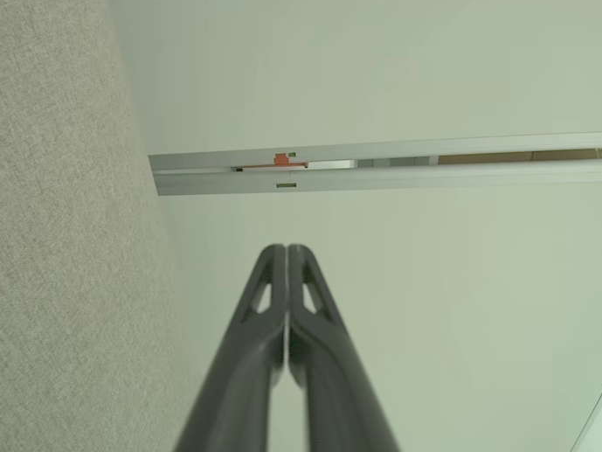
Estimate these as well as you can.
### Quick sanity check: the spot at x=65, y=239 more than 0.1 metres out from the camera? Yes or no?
Yes.

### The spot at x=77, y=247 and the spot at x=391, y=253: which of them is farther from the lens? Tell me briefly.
The spot at x=391, y=253 is farther.

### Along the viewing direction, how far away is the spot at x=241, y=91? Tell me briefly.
About 0.682 metres.

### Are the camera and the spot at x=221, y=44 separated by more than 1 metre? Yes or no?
No.

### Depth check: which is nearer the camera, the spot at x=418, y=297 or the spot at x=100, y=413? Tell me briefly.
The spot at x=100, y=413 is the nearer one.

